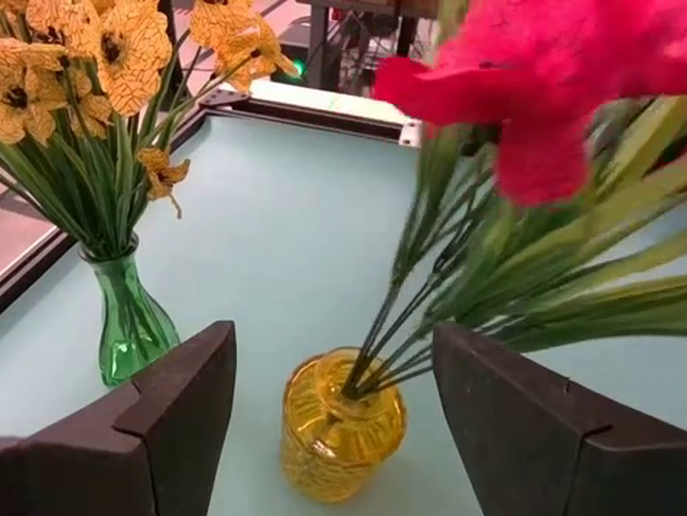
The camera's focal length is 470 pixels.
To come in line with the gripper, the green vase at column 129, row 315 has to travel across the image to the right.
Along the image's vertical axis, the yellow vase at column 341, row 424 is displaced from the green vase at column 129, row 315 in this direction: down.
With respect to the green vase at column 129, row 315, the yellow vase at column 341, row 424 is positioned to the right in the frame.
